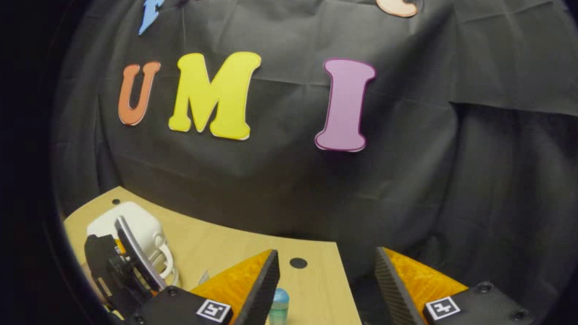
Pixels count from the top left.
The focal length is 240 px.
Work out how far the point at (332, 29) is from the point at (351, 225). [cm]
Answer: 76.9 cm.
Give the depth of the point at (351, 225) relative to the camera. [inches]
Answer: 31.1 in.
